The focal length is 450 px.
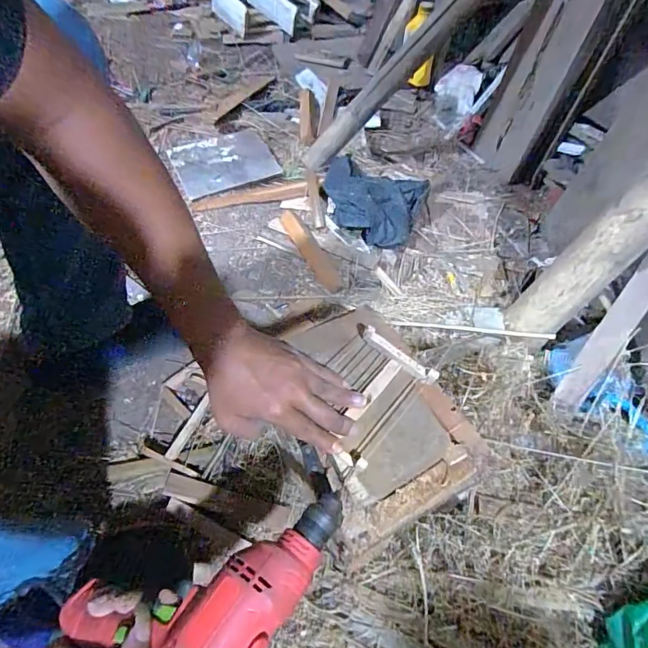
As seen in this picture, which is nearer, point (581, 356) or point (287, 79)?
point (581, 356)

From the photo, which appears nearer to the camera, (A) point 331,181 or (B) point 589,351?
(B) point 589,351

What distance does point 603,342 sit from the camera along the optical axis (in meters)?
0.68

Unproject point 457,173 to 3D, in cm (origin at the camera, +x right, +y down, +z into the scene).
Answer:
(34.0, -38.3, 113.4)

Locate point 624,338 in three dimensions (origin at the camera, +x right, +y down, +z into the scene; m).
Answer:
(0.449, 0.021, 0.666)

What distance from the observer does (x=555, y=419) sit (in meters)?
0.64

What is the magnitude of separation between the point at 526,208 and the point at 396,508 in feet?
2.83

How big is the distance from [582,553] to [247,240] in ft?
2.54

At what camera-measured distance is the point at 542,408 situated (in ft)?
2.17

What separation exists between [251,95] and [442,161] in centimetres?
58.9

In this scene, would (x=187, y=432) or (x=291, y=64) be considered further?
(x=291, y=64)

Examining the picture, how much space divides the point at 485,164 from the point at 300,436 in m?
0.99

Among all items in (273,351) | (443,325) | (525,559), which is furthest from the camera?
(443,325)

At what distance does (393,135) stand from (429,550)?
1.08 meters

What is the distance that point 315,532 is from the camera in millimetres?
400

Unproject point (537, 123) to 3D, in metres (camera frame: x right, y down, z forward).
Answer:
(0.522, -0.492, 1.092)

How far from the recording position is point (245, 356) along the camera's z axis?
0.42 metres

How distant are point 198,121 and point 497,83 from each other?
0.81m

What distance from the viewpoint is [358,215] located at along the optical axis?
3.023ft

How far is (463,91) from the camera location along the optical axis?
4.273 feet

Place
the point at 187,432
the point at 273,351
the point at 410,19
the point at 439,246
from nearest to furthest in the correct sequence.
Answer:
the point at 273,351
the point at 187,432
the point at 439,246
the point at 410,19

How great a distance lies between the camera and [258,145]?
3.766ft

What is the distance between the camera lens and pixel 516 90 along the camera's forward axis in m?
1.12
